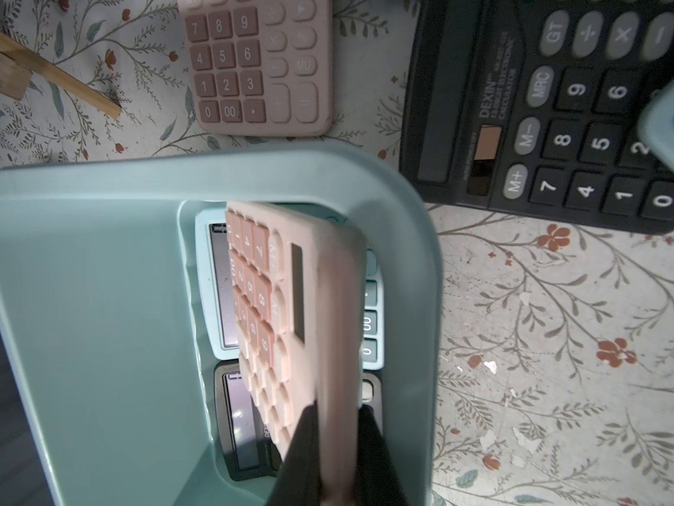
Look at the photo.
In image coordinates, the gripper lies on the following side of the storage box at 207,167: right.
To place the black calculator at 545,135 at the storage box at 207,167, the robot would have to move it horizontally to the left in the image.
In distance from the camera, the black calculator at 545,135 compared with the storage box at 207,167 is farther.
